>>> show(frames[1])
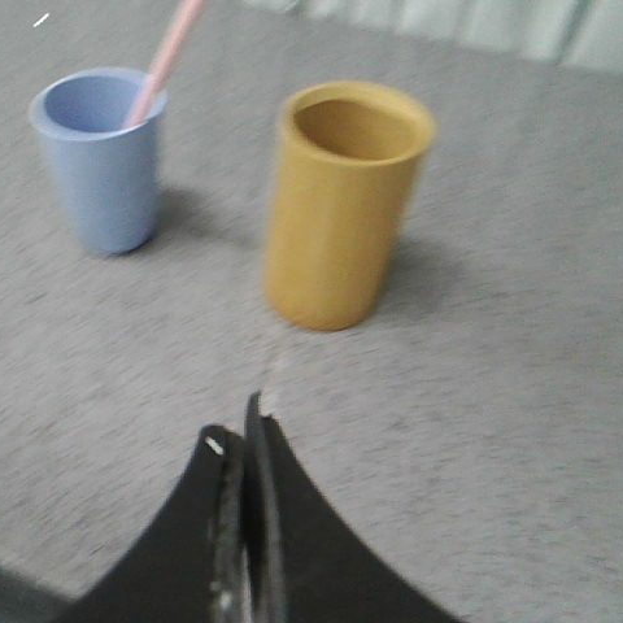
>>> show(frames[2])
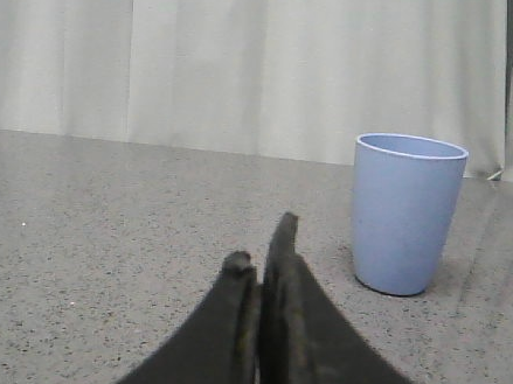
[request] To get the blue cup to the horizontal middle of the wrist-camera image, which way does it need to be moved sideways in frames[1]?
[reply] right
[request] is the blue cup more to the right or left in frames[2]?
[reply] right
